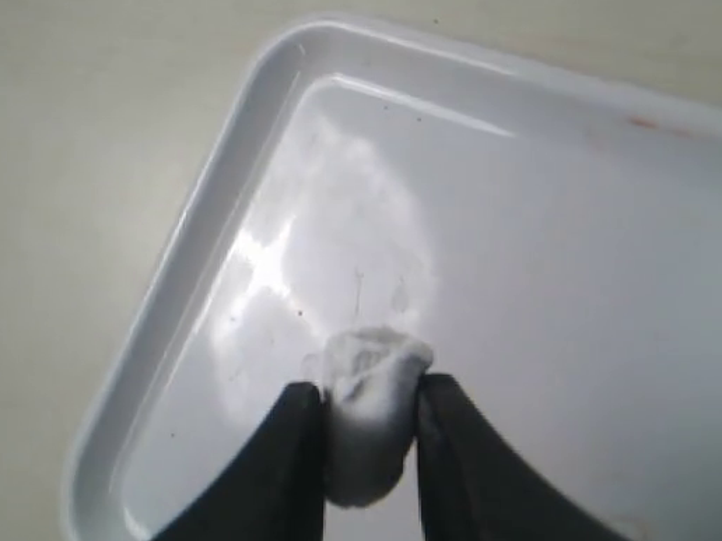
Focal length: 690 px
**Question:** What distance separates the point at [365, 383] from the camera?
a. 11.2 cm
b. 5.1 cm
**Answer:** a

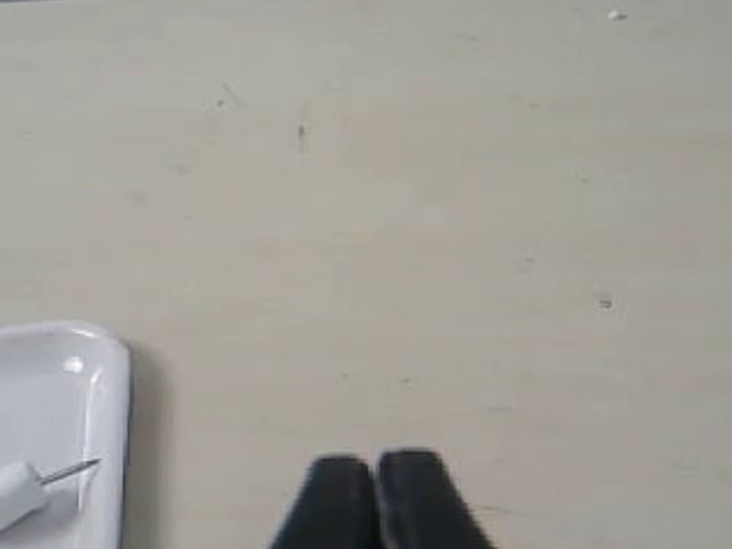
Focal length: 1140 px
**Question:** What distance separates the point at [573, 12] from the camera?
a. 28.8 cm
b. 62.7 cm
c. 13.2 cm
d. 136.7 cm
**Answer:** b

